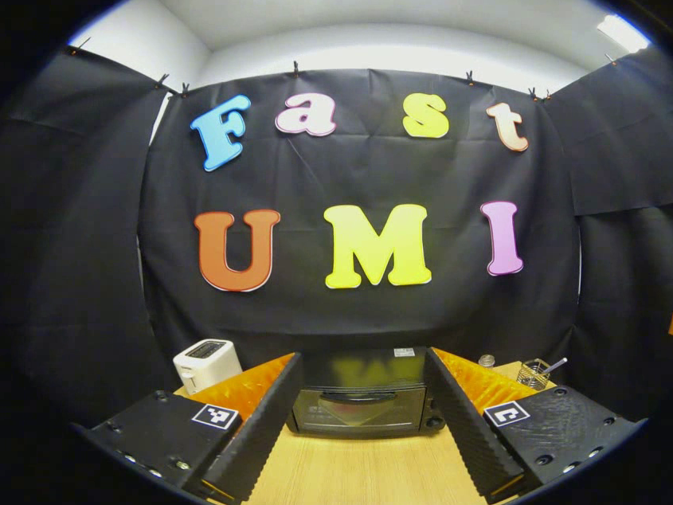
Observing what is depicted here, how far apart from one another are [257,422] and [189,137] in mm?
1077

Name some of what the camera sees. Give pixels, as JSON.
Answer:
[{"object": "tabletop", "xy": [369, 479]}, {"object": "wire holder", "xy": [534, 372]}]

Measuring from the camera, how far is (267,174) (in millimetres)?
803

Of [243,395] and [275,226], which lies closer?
[243,395]

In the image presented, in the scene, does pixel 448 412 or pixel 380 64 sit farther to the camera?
pixel 380 64

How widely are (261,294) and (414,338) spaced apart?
0.51 m

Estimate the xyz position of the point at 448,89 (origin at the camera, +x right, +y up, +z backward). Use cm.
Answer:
(44.1, 76.9, -76.9)

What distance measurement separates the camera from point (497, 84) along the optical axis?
0.75 m

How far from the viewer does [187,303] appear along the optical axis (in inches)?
29.53

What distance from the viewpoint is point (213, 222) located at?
784mm

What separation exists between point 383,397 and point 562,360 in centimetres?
48.2

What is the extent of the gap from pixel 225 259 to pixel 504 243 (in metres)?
0.94

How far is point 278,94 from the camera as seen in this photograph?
2.641 feet

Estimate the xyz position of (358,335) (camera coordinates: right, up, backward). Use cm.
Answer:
(6.1, -29.2, -74.5)

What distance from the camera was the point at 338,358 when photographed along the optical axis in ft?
1.75

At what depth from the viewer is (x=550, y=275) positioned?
27.55 inches

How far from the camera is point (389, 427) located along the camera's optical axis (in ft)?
1.29

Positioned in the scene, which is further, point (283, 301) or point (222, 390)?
point (283, 301)
